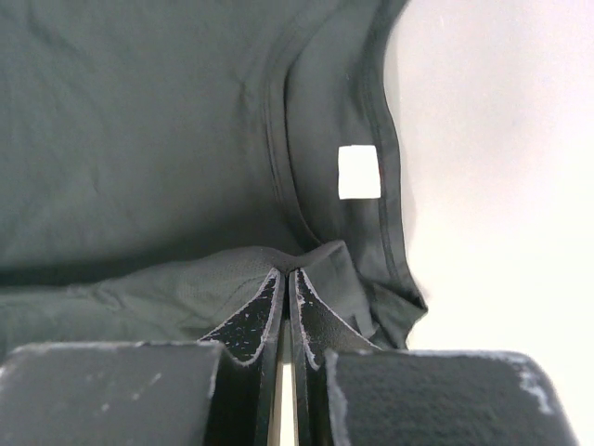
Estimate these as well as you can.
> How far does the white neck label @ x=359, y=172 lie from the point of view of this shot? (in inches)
8.9 inches.
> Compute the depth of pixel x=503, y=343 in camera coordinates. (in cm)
25.3 centimetres.
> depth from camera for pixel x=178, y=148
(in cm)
23.7 centimetres.
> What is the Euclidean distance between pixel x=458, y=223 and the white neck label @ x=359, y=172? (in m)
0.072 metres.
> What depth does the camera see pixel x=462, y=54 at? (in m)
0.205 metres.
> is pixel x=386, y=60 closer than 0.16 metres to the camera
No.
